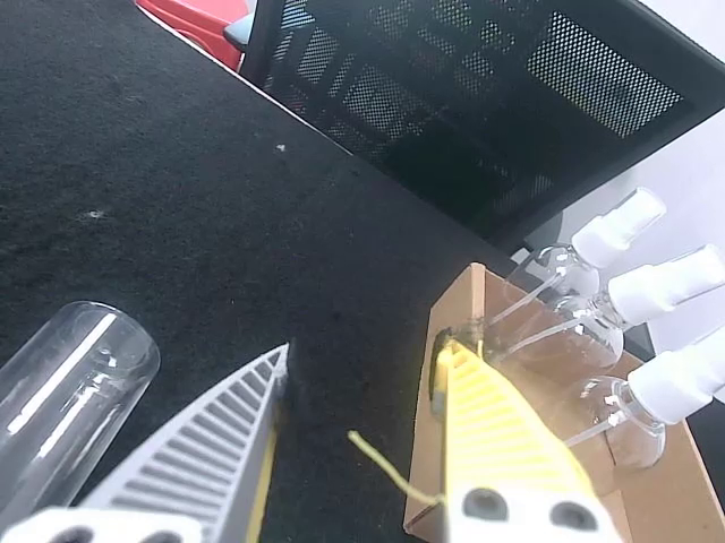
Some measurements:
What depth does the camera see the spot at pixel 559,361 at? ~0.269m
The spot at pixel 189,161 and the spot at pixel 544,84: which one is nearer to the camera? The spot at pixel 189,161
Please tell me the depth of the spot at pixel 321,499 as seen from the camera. ~0.212m
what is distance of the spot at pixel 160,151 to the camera ~0.301m
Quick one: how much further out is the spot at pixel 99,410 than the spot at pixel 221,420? ~0.086m
